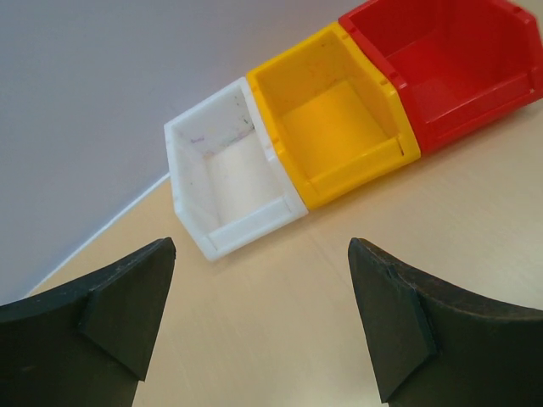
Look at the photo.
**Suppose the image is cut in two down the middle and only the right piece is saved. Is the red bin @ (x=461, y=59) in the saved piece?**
yes

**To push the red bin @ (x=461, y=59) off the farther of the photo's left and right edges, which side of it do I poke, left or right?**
right

